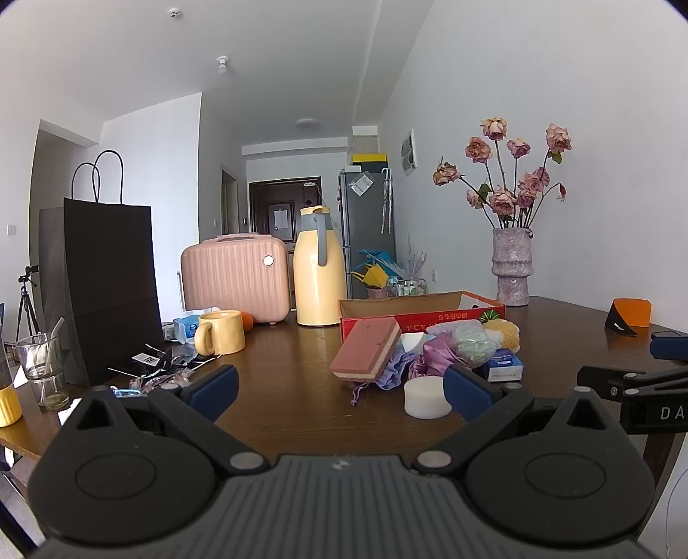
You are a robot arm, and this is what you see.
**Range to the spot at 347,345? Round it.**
47 centimetres

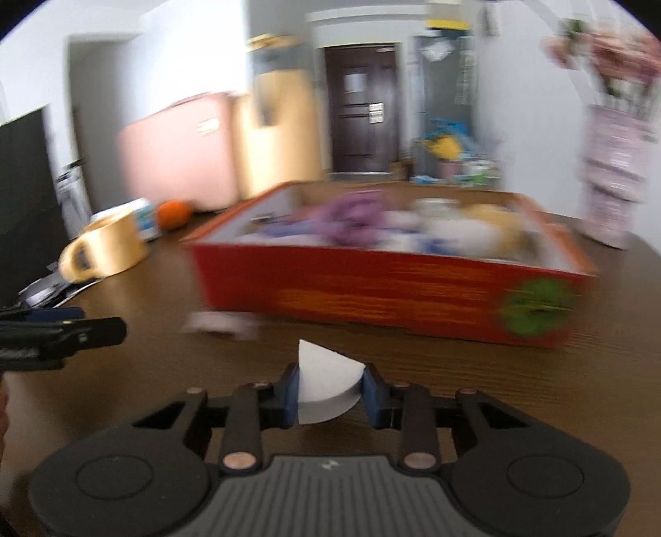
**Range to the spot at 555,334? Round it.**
19 centimetres

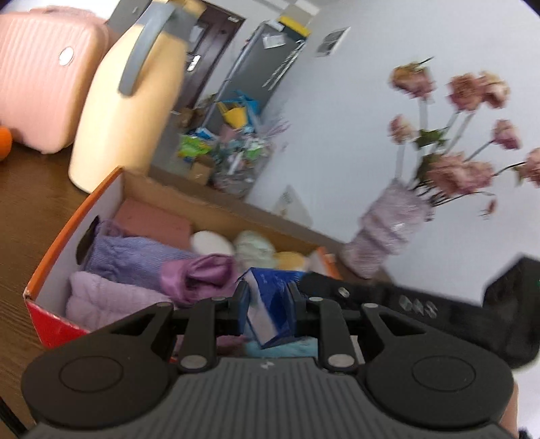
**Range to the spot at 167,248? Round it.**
26 centimetres

